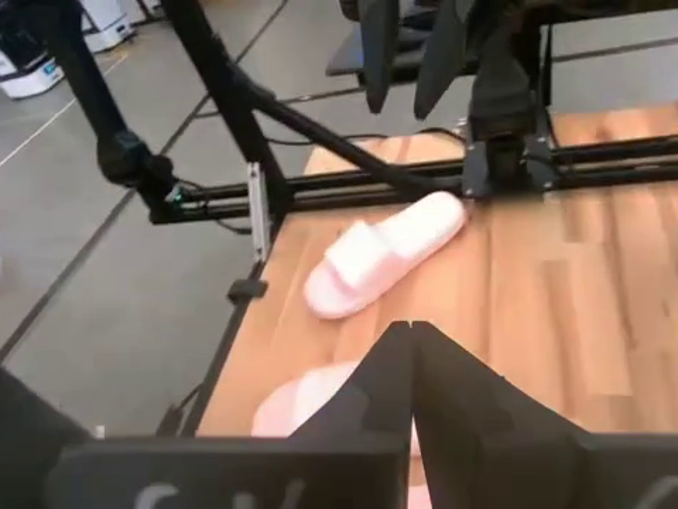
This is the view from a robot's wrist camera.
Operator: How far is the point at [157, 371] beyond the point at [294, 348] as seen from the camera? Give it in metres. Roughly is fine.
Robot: ~1.2 m
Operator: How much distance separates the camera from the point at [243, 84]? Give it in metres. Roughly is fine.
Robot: ~0.6 m
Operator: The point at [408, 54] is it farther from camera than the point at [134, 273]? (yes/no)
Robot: no
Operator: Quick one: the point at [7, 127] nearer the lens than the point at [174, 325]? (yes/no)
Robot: no
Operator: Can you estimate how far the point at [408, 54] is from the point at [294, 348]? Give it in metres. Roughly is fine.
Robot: ~0.6 m
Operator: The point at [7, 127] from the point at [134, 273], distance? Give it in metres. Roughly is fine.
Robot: ~3.1 m
